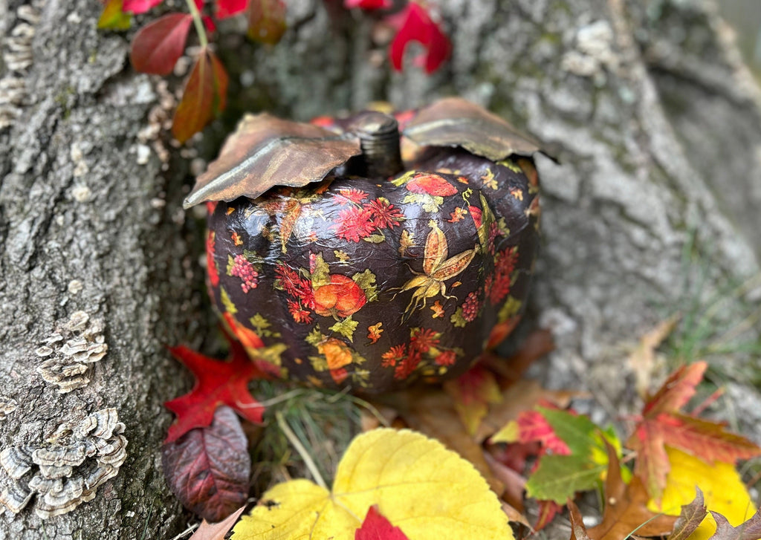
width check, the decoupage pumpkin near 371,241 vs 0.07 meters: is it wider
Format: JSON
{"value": true}
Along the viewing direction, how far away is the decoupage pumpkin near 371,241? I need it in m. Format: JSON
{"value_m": 0.364}
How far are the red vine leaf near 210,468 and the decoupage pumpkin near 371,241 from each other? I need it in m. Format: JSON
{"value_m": 0.148}
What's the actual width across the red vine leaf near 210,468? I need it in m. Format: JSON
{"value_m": 0.046}
